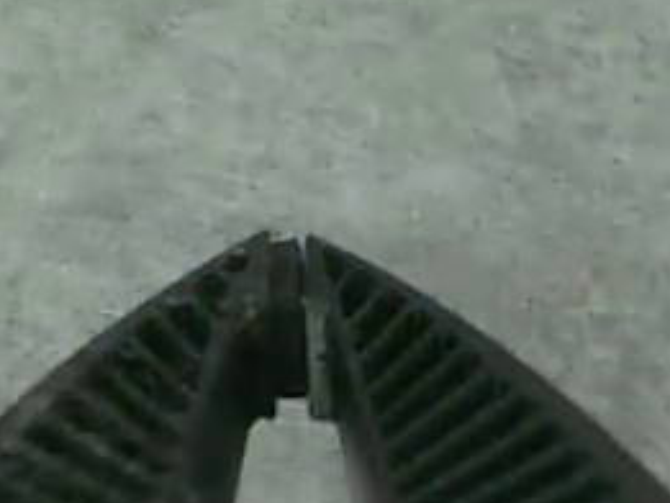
farther from viewpoint the spot at column 52, row 206 vs the spot at column 566, row 496 ... The spot at column 52, row 206
the spot at column 75, row 476 depth value ... 9.8 cm
closer to viewer the spot at column 358, row 342 vs the spot at column 278, row 209 ... The spot at column 358, row 342
